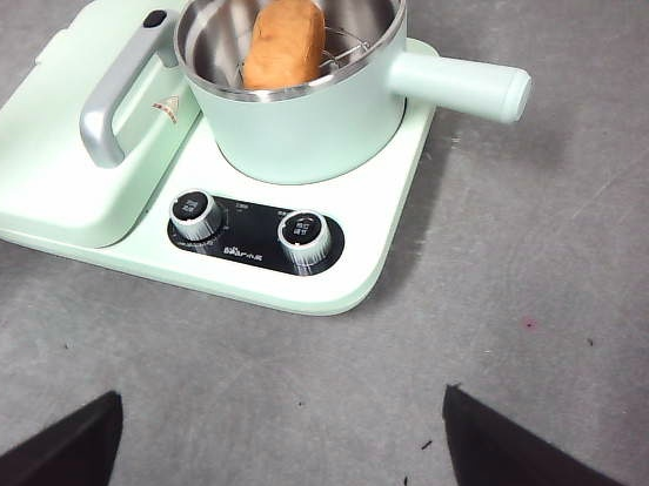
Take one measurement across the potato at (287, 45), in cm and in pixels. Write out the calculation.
Physical span ≈ 5.1 cm
Edge pixels: (249, 45), (323, 45)
Apparent span = 323 − 249 = 74 px
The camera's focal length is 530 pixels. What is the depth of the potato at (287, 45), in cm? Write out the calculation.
Depth = focal length × physical span ÷ apparent span = 530 × 5.1 ÷ 74 = 36.5 cm
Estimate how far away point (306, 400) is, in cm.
36.4
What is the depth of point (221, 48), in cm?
38.4
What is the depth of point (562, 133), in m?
0.43
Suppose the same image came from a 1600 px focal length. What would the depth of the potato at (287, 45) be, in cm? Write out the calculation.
Depth = focal length × physical span ÷ apparent span = 1600 × 5.1 ÷ 74 = 110.3 cm
